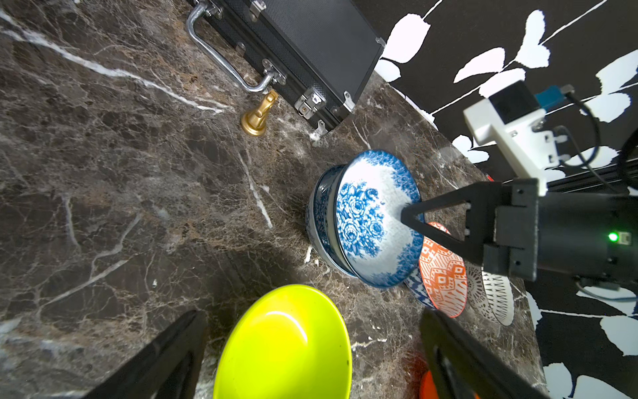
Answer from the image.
1. How much do I need to move up or down, in my own frame, to center the gripper on the plain lime bowl at pixel (286, 355)? Tell me briefly.
0.127 metres down in the tool frame.
2. The blue-white floral bowl at pixel (379, 245): nearer than 0.3 metres to the end effector's fingertips?
yep
3. left/right distance from the fingertips to the plain lime bowl at pixel (286, 355)
Tell me briefly.
0.024 metres to the left.
